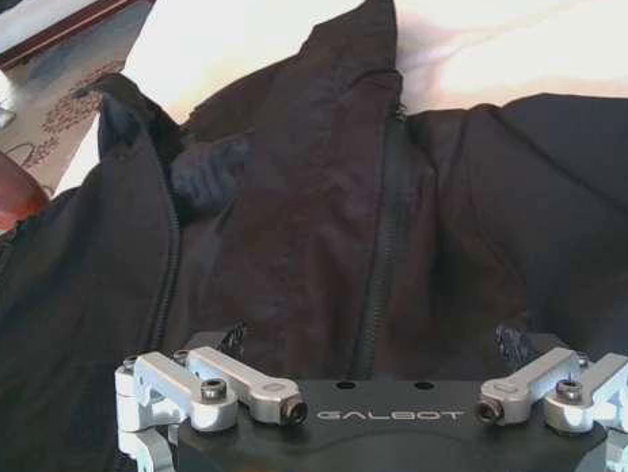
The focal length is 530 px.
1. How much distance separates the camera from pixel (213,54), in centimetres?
70
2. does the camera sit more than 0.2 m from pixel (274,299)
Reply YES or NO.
YES
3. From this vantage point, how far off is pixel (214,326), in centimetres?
38
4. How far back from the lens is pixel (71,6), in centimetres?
306
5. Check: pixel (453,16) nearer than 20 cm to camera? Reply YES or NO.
NO
